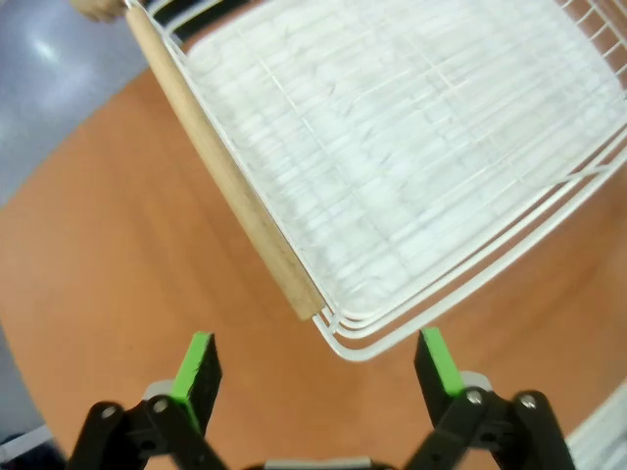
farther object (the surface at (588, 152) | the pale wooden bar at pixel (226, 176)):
The surface at (588, 152).
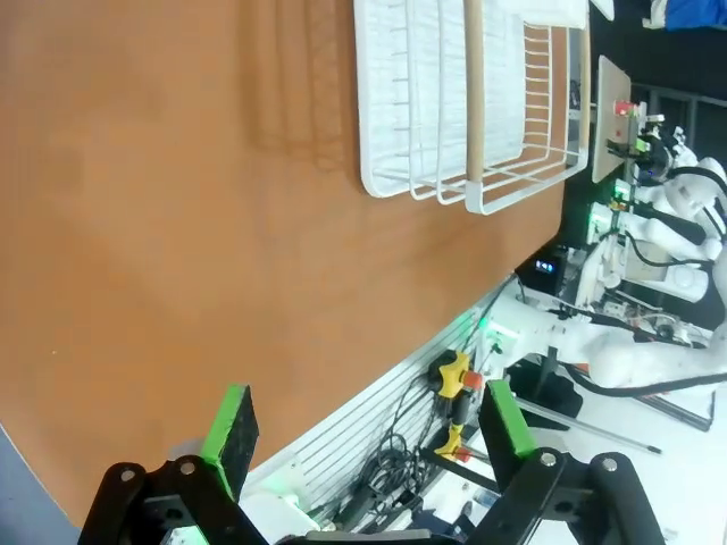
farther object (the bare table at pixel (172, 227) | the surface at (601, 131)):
The surface at (601, 131).
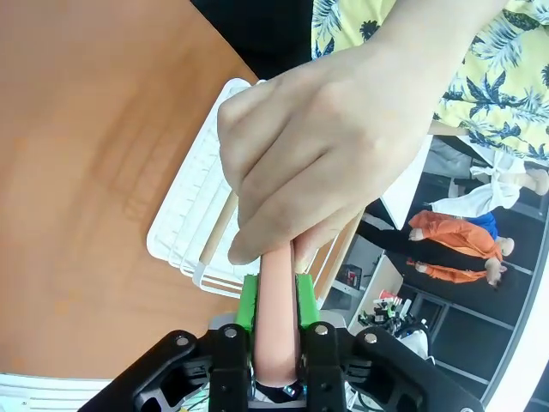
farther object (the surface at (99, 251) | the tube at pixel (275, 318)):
The surface at (99, 251).
